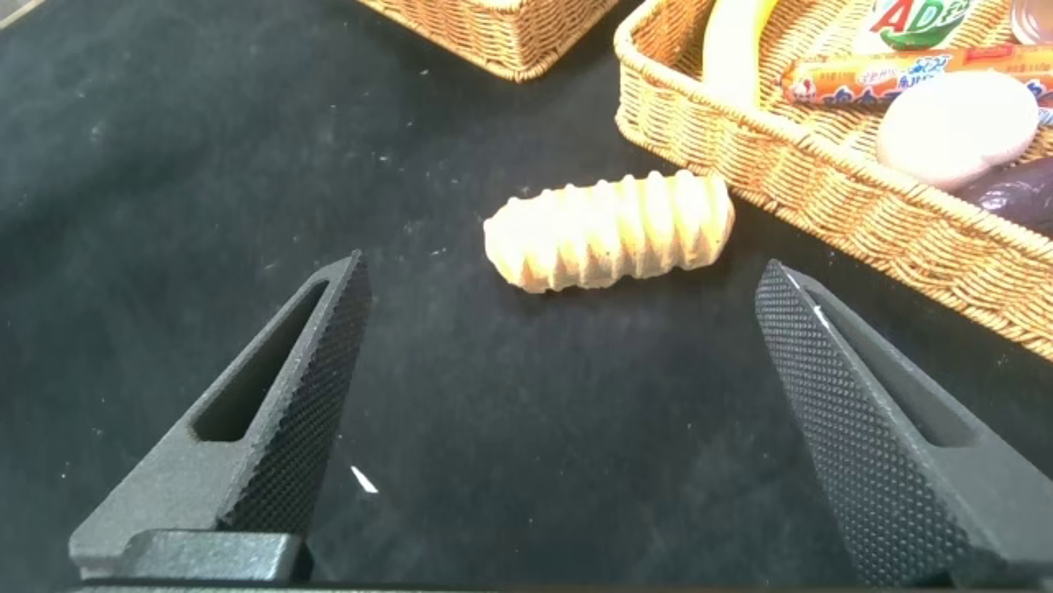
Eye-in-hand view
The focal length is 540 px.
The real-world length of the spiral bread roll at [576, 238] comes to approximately 14.0 centimeters.
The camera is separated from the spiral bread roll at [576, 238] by 30.2 centimeters.
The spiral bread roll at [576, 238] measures 5.8 centimeters across.
